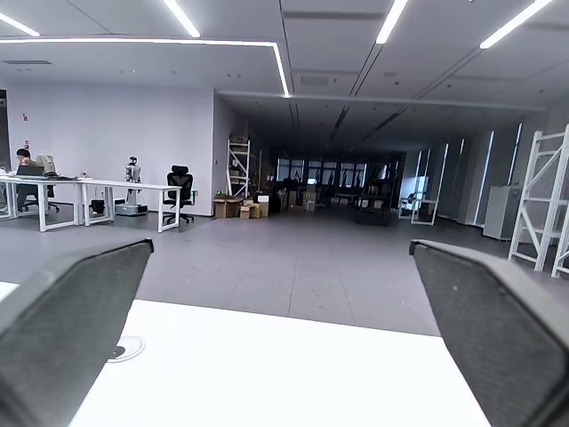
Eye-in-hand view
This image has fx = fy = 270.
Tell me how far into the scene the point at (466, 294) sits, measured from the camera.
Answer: roughly 73 mm
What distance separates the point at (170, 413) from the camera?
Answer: roughly 279 mm
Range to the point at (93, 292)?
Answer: roughly 72 mm
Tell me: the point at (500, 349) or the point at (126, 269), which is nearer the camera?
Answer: the point at (500, 349)
